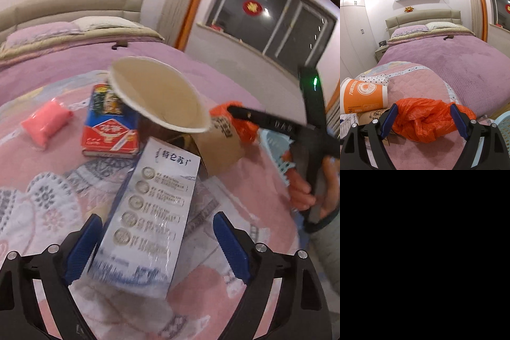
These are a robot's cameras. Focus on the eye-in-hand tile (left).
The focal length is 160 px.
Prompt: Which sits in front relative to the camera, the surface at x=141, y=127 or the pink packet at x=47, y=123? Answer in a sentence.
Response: For the surface at x=141, y=127 versus the pink packet at x=47, y=123, closer to the camera is the pink packet at x=47, y=123.

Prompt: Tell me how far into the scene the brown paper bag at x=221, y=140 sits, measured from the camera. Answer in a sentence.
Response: The brown paper bag at x=221, y=140 is at a depth of 17.4 centimeters.

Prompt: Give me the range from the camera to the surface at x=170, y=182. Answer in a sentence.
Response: The surface at x=170, y=182 sits 12.9 centimeters from the camera.

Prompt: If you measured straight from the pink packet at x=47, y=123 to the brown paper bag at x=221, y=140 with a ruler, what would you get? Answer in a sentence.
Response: The distance from the pink packet at x=47, y=123 to the brown paper bag at x=221, y=140 is 20.0 centimeters.

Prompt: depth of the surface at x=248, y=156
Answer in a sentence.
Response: The surface at x=248, y=156 appears at a camera distance of 25.6 centimeters.

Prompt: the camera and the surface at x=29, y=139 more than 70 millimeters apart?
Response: Yep.

